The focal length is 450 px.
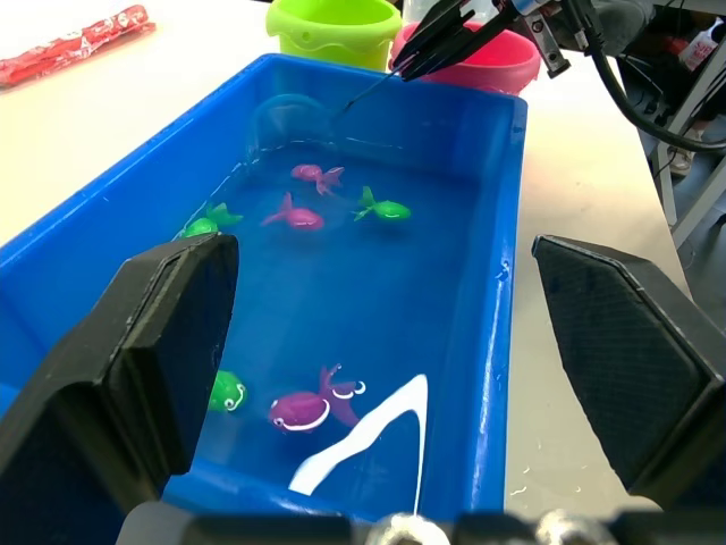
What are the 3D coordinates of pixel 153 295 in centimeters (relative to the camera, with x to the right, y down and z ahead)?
(-3.0, 0.3, 6.4)

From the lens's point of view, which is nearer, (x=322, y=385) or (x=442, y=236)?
(x=322, y=385)

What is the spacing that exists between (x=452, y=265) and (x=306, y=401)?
12.6 centimetres

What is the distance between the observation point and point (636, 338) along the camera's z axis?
6.5 centimetres

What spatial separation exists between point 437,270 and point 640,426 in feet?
0.662

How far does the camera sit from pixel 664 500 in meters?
0.063

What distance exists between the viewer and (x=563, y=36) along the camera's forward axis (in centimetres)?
26.0

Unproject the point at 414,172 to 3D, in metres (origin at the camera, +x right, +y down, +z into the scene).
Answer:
(0.040, -0.075, 0.332)

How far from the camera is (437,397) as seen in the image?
0.202 m

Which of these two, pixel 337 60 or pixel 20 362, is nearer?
pixel 20 362

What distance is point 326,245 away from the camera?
0.277m

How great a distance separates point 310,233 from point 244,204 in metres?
0.054

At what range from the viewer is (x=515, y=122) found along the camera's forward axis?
0.873ft

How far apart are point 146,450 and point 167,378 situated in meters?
0.011

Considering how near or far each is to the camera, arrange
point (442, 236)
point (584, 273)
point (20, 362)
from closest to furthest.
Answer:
point (584, 273) → point (20, 362) → point (442, 236)

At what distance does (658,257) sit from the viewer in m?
0.326

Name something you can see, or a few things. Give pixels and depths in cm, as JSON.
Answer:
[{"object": "purple-pink fish", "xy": [313, 405], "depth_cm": 19.0}]

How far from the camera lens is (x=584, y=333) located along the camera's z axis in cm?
7.9
